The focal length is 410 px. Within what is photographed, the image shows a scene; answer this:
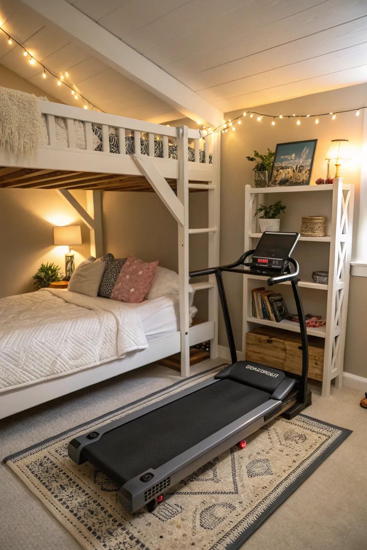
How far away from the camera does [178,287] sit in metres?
3.72

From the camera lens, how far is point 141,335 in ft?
10.3

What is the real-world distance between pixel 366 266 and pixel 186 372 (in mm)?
1662

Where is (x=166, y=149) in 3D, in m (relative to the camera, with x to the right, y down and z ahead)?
(-0.13, -0.98, 3.22)

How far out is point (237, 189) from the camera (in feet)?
12.2

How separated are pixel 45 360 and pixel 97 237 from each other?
2.60 metres

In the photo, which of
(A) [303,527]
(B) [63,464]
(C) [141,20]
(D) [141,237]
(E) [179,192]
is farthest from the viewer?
(D) [141,237]

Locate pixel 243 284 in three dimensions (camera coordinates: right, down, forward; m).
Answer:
(0.54, 0.09, 3.69)

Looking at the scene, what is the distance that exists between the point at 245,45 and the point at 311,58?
457 millimetres

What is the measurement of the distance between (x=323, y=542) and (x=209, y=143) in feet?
10.1

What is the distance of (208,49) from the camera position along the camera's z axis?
9.68 feet

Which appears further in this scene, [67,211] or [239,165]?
[67,211]

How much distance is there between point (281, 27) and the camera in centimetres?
256

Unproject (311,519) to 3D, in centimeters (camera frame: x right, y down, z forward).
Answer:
(59, 112, 188)

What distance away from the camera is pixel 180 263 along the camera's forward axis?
338 centimetres

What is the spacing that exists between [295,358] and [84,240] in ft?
10.1

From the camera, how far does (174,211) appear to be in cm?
328

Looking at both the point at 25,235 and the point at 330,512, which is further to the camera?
the point at 25,235

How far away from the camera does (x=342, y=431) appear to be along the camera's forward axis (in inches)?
102

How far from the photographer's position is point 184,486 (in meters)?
2.09

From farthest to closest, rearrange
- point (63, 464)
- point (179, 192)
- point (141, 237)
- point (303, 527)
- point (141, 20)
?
point (141, 237)
point (179, 192)
point (141, 20)
point (63, 464)
point (303, 527)

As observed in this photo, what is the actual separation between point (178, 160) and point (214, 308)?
1.39 meters

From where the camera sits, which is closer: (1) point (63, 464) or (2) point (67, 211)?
(1) point (63, 464)
